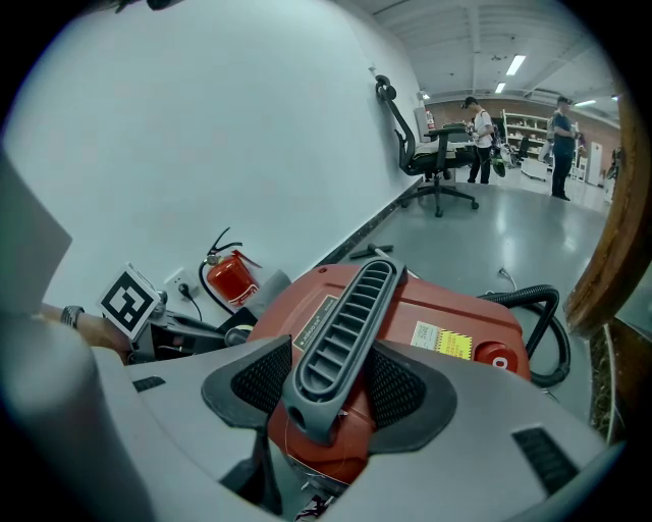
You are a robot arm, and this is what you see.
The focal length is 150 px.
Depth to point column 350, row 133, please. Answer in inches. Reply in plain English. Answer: That's 30.6 in.
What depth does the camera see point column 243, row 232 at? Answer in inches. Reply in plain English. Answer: About 21.6 in from the camera.
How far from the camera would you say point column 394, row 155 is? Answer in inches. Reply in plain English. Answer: Close to 45.7 in.
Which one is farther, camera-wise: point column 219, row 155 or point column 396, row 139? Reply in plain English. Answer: It's point column 396, row 139.
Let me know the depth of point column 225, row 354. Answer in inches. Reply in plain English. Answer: Estimated at 2.8 in.
